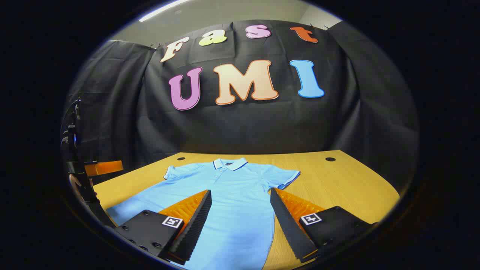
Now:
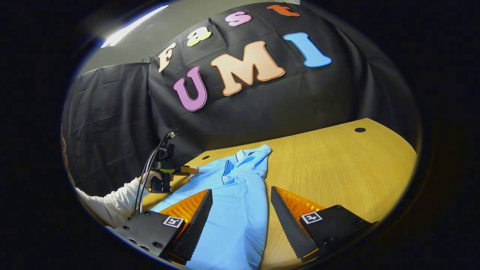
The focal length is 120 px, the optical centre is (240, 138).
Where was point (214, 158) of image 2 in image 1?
[191, 161]
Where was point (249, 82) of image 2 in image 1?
[243, 98]
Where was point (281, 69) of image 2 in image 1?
[275, 93]
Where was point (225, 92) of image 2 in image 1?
[217, 101]
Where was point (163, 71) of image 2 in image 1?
[165, 62]
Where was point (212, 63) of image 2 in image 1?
[215, 69]
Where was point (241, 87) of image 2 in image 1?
[234, 100]
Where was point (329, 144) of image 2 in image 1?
[301, 166]
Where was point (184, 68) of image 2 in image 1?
[186, 65]
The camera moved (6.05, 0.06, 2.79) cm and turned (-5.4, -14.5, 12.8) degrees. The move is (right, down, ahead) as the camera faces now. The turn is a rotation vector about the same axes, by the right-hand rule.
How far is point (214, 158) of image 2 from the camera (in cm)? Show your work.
Match in image 1: (191, 161)
Lens distortion: too large to triangulate
Estimated depth ≈ 67.2 cm
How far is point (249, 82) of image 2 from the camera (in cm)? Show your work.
Match in image 1: (243, 98)
Lens distortion: too large to triangulate
Estimated depth ≈ 57.6 cm
